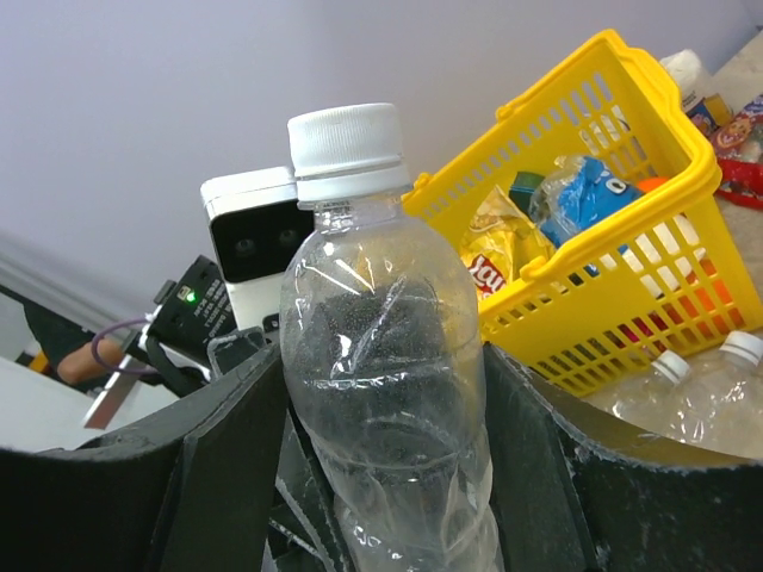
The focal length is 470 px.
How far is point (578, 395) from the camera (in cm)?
55.6
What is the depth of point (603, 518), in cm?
6.4
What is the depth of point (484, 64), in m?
0.695
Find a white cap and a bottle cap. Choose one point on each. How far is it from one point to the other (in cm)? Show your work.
White cap: pixel (346, 148), depth ≈ 11.4 cm
Bottle cap: pixel (669, 364), depth ≈ 46.6 cm
Gap across the image ≈ 30.9 cm
Depth gap = 46.6 - 11.4 = 35.2 cm
Straight-line distance = sqrt(gap across the image^2 + depth gap^2) = sqrt(30.9^2 + 35.2^2) = 46.8 cm
